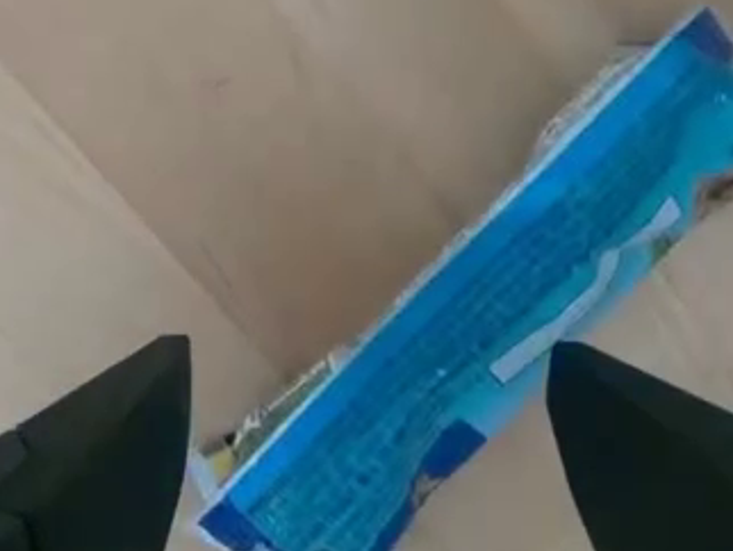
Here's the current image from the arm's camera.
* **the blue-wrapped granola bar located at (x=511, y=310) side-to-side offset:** right: 2.1 cm
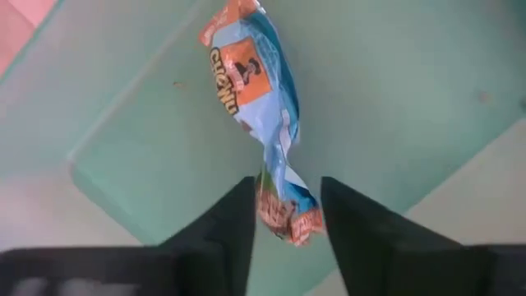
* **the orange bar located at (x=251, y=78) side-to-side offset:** left: 1.5 cm
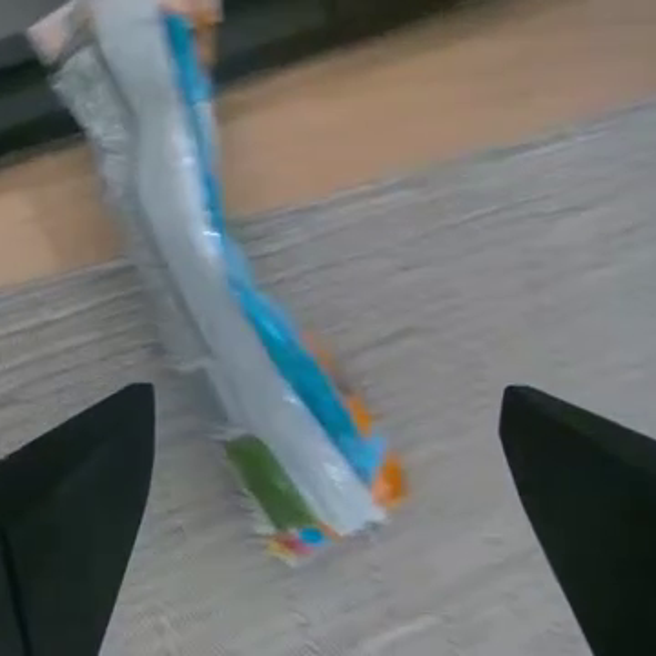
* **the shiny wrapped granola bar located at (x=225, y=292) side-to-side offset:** left: 1.9 cm
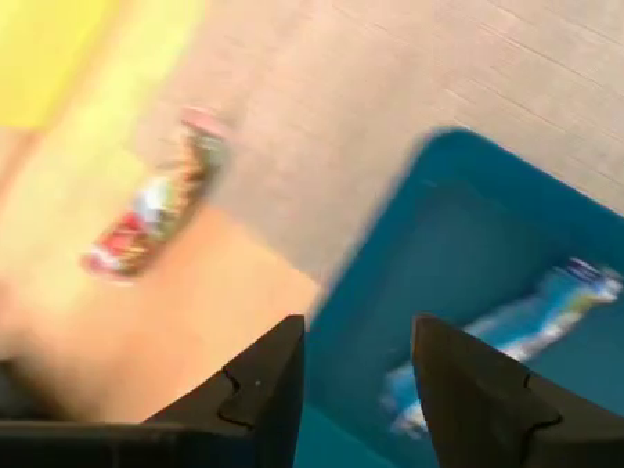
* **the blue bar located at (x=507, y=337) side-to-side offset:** right: 10.6 cm
